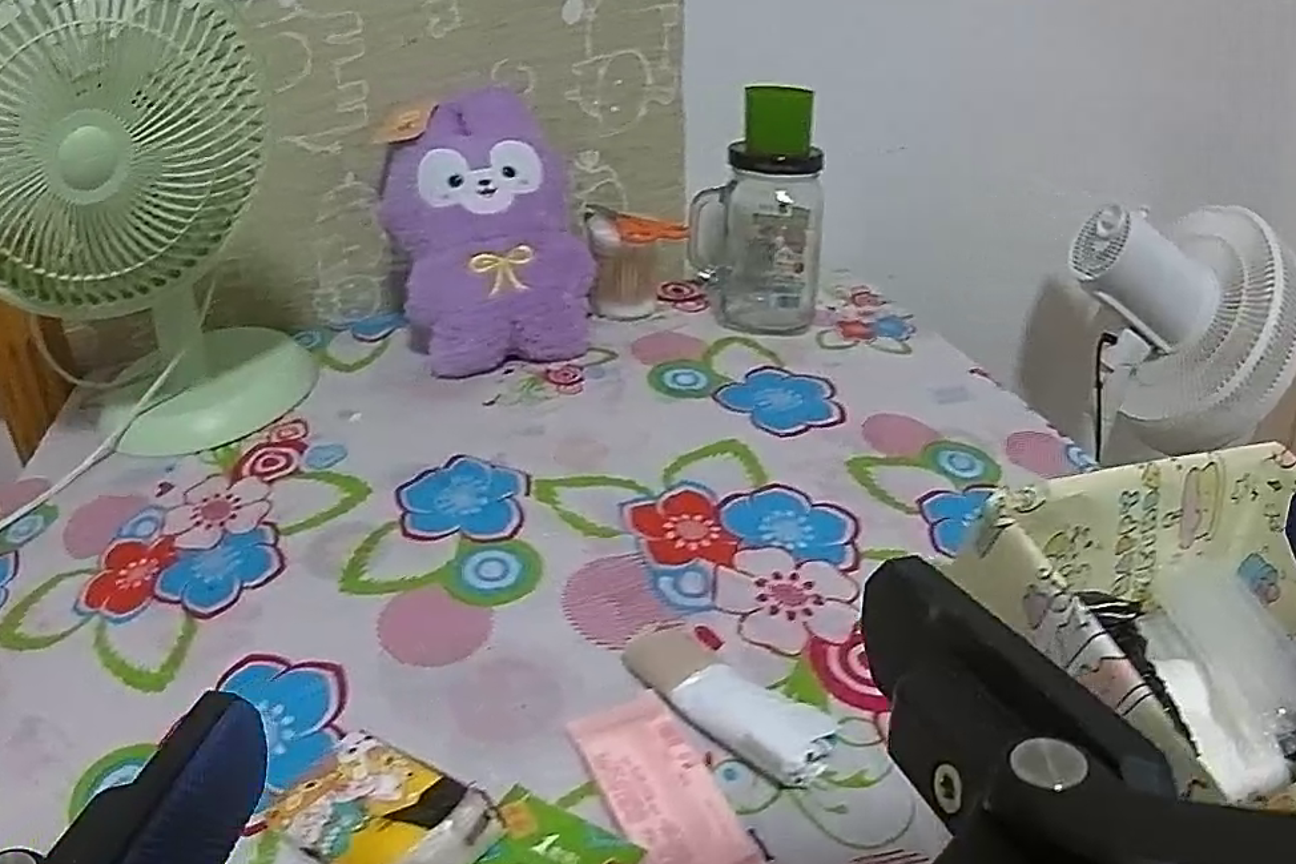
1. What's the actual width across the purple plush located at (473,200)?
about 11.9 cm
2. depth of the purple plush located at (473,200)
about 54.7 cm
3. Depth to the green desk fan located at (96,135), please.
about 34.2 cm
